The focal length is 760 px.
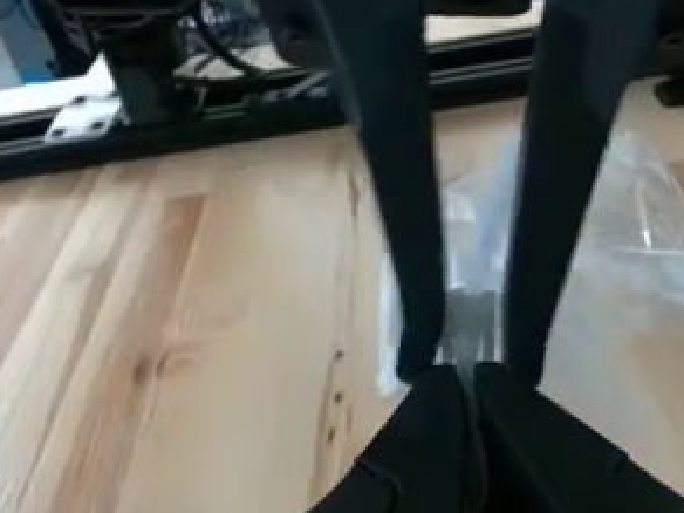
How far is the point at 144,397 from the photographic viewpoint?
36.5 centimetres

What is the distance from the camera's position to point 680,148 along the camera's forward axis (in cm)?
44.0

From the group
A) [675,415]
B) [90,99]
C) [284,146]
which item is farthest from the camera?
[90,99]

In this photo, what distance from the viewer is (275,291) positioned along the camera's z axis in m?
0.409

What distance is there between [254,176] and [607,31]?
417mm

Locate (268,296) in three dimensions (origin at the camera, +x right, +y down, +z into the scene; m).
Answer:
(-0.039, 0.021, 0.407)

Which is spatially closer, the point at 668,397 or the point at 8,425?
the point at 668,397

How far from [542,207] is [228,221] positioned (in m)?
0.379

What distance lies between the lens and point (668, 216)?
0.385m

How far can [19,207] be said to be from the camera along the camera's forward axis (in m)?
0.543

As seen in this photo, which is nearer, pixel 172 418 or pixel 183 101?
pixel 172 418

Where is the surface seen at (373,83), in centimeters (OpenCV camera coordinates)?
(0.5, -2.5, 11.1)

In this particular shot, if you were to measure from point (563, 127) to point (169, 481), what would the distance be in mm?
263

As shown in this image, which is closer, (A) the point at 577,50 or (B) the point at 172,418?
(A) the point at 577,50

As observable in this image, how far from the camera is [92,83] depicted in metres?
0.631

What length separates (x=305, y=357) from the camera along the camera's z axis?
36.4cm

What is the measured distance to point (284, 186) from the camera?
1.628ft

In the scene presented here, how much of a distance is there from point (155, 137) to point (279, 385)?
270mm

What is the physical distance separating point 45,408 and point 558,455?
0.345m

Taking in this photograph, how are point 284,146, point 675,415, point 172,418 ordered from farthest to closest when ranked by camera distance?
point 284,146, point 172,418, point 675,415

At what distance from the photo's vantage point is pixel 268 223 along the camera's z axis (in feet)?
1.522

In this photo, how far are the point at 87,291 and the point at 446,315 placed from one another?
14.31 inches

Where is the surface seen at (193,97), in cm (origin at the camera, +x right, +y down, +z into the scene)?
(-10.8, -11.6, 56.3)
